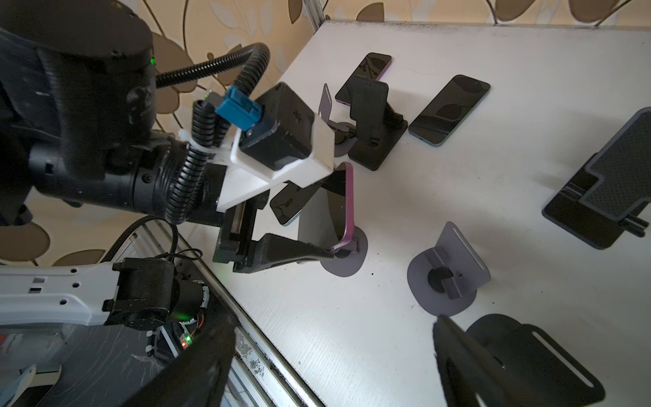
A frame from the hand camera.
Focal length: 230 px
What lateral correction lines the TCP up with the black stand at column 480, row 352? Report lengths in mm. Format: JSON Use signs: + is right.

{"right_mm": 47}

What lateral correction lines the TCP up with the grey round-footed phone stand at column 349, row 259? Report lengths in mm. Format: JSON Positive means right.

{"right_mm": 28}

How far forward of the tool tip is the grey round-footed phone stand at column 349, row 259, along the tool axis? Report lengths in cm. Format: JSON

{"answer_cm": 23.0}

